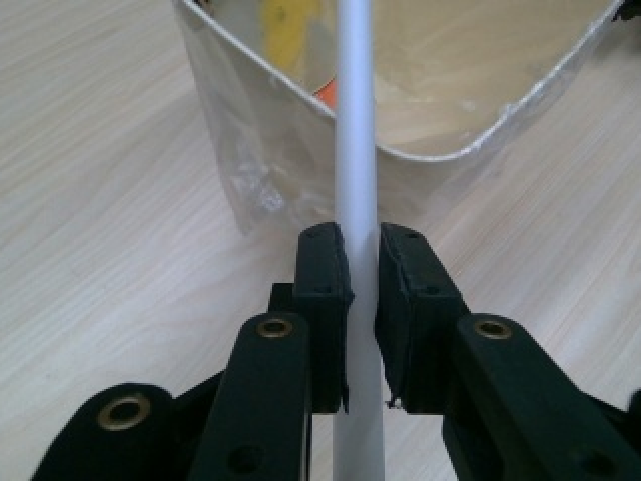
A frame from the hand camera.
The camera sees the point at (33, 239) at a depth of 11 inches.
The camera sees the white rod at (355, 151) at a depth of 5 inches.
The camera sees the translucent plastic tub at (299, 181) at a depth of 7 inches.
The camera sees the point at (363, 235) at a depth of 4 inches.
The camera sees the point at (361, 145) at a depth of 5 inches.
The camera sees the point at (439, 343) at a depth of 3 inches.
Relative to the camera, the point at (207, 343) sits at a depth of 10 inches.
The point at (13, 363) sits 10 inches from the camera.
